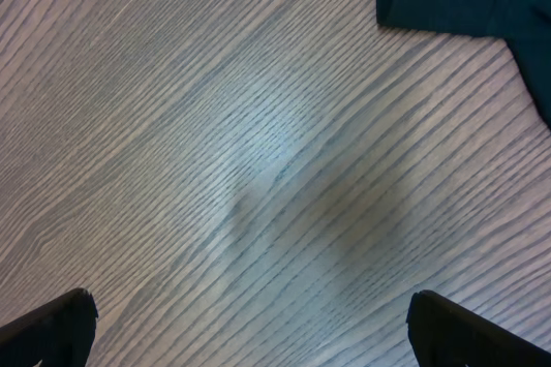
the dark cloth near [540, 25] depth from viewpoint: 20.8 cm.
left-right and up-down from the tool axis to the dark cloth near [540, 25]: Right by 17.9 cm, up by 7.5 cm.
